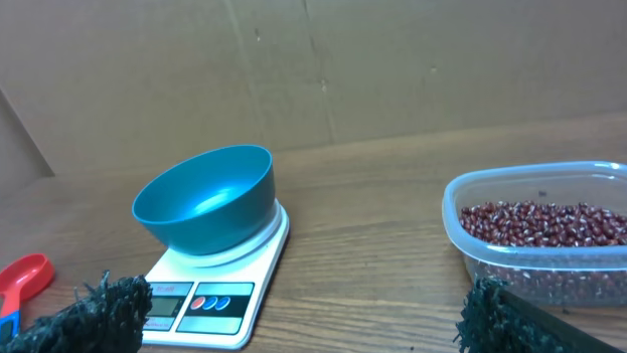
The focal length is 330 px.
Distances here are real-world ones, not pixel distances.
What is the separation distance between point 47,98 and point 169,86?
33.0cm

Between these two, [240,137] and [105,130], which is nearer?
[240,137]

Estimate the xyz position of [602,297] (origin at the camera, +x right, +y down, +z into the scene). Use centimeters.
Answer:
(21.3, 8.9, 24.1)

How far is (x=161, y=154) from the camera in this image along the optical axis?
756 mm

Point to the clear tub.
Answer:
(539, 259)

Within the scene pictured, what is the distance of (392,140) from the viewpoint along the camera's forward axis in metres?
0.604

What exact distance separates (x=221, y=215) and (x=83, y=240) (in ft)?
1.206

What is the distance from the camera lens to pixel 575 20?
472mm

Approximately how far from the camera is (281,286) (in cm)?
35.0

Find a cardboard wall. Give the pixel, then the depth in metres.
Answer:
(293, 66), 0.589 metres

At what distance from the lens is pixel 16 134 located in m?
0.825

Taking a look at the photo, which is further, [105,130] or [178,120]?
[105,130]

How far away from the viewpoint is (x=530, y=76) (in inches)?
20.40

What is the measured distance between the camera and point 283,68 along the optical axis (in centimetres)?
59.5

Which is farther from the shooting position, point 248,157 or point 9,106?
point 9,106

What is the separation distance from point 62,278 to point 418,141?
589mm

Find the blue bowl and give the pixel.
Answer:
(205,202)

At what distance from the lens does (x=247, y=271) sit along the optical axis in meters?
0.349

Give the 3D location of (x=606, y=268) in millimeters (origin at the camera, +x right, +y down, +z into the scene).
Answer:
(189, 59, 211)

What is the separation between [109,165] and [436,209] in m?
0.783

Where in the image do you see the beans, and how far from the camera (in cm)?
(550, 225), 27.8 cm
